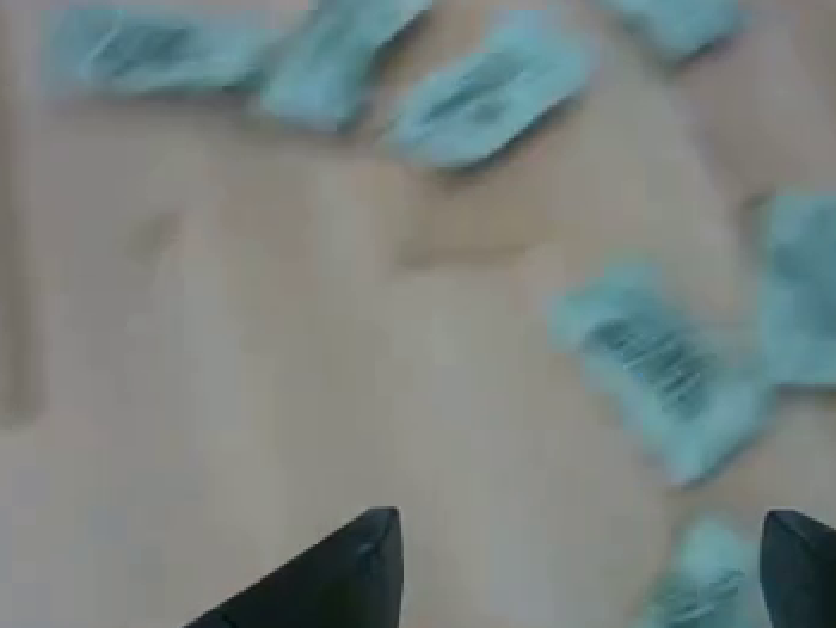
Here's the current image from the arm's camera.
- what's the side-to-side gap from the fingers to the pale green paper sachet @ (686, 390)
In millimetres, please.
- Right 30 millimetres.
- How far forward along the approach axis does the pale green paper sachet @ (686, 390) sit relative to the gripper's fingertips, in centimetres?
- 7.8 centimetres.
